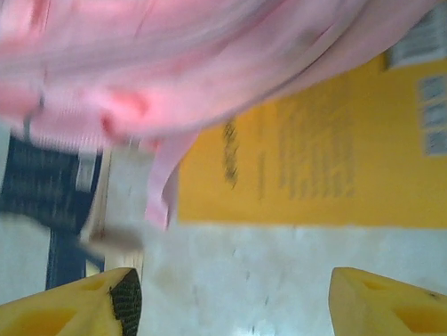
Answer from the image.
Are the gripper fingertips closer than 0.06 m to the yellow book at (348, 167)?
No

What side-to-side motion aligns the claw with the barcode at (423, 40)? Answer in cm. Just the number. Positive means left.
-11

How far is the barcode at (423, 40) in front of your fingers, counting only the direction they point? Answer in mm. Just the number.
134

